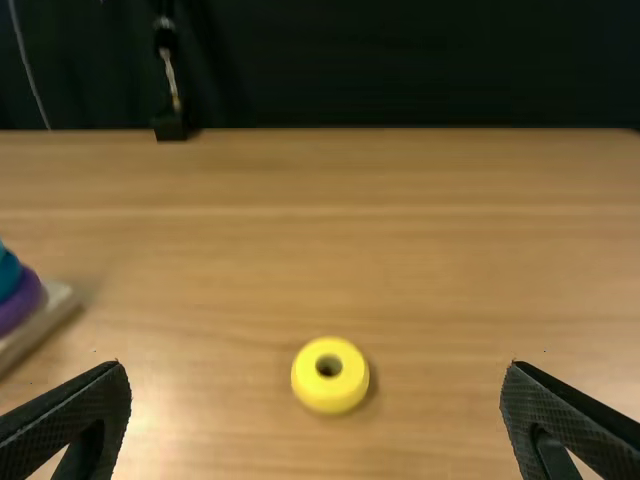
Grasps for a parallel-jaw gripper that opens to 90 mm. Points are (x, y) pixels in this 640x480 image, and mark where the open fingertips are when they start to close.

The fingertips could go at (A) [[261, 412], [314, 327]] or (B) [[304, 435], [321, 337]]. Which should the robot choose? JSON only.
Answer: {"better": "B", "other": "slips"}

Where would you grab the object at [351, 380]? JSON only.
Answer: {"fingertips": [[276, 381], [383, 384]]}

